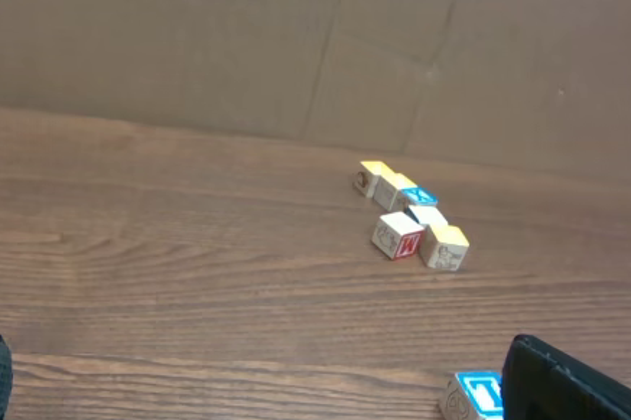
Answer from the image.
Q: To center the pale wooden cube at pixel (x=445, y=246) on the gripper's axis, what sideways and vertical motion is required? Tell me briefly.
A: You'd move 0.174 m right and 0.152 m down.
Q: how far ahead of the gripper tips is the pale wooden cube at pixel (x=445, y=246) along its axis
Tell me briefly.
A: Approx. 0.284 m.
